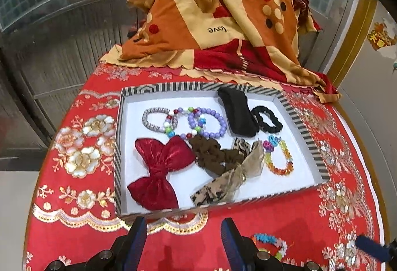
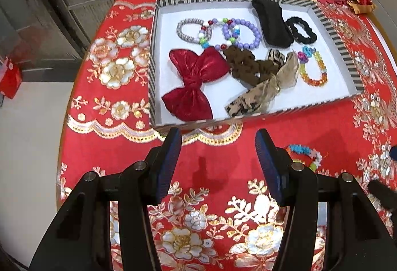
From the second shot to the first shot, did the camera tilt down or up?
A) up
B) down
A) up
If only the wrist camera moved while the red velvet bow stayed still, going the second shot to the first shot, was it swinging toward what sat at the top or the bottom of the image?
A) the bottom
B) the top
B) the top
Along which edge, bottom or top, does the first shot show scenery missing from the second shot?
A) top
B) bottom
A) top
